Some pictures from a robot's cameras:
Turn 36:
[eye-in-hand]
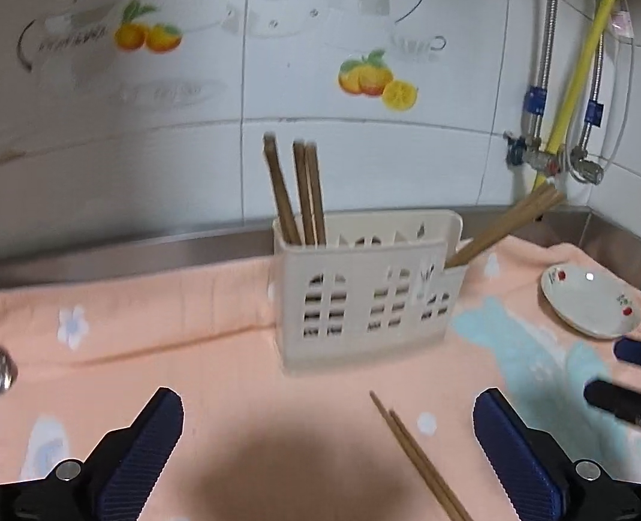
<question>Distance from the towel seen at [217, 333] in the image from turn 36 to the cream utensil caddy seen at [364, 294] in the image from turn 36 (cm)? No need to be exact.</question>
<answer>17</answer>
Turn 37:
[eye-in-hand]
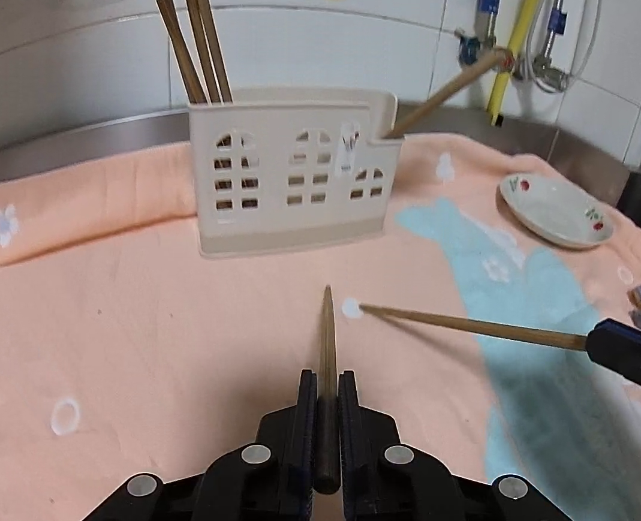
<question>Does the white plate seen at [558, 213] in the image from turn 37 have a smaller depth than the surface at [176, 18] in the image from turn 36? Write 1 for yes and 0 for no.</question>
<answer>0</answer>
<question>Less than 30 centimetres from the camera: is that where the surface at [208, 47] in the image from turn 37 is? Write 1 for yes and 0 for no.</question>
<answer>1</answer>
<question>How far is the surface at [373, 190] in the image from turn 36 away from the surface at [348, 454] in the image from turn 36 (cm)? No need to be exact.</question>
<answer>30</answer>
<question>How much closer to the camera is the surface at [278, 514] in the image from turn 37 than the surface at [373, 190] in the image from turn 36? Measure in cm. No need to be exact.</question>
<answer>37</answer>
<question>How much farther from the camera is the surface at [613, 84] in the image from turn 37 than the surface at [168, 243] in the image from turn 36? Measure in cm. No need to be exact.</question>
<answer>8</answer>
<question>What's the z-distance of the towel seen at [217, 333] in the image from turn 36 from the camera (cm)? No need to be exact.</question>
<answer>38</answer>
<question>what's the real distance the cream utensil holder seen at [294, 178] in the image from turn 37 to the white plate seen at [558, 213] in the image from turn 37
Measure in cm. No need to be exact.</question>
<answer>42</answer>
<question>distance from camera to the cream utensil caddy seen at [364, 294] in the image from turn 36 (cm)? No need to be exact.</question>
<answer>32</answer>
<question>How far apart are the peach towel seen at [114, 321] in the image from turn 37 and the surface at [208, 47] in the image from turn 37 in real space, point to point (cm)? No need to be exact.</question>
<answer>21</answer>
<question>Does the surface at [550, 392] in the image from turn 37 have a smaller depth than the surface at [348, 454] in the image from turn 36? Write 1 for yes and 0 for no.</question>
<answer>1</answer>
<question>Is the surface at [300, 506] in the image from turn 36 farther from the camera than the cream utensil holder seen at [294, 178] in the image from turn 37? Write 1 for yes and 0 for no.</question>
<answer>0</answer>
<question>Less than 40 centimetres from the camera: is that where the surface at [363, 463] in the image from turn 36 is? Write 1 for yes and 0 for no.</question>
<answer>1</answer>
